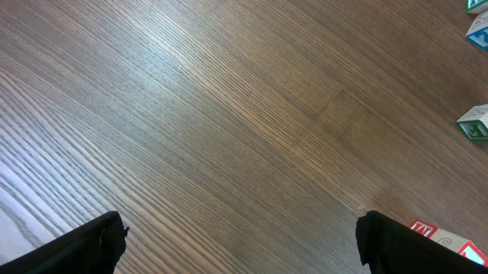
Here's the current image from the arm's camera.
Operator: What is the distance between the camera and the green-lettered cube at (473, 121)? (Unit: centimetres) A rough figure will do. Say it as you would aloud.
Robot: twenty-seven centimetres
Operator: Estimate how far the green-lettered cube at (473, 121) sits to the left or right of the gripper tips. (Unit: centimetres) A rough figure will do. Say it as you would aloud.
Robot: twenty-five centimetres to the right
